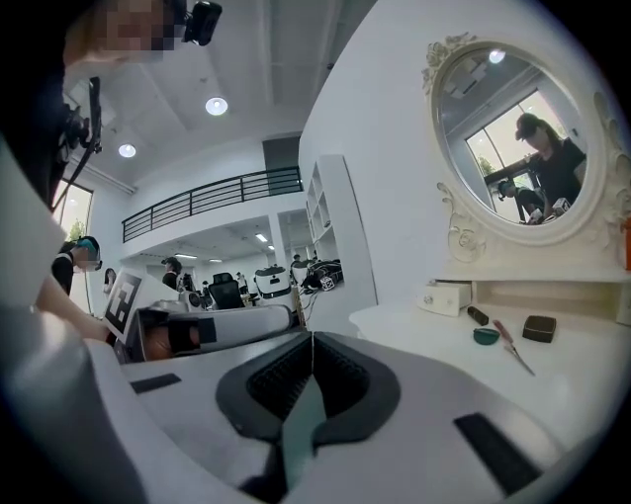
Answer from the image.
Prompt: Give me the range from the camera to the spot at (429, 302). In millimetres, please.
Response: 365 millimetres

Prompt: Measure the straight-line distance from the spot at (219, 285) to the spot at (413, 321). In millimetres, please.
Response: 2434 millimetres

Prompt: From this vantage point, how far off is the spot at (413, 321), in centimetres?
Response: 36.0 centimetres

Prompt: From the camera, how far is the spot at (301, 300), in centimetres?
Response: 106.1 centimetres

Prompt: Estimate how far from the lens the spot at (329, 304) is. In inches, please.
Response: 42.7 inches

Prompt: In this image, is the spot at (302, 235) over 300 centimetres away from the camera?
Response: yes

